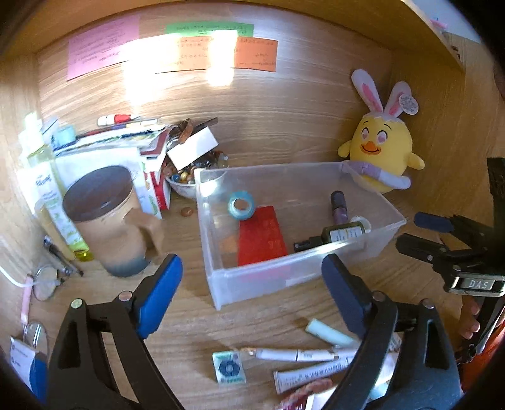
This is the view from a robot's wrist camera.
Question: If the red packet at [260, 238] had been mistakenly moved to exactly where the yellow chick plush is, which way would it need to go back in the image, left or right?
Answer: left

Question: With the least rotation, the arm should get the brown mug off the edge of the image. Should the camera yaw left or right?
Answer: right

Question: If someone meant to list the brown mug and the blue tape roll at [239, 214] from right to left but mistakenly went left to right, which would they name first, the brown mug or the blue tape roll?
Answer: the brown mug

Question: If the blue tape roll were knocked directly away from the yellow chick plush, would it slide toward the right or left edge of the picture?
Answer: left

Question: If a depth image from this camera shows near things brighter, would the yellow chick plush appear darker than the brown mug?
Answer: yes

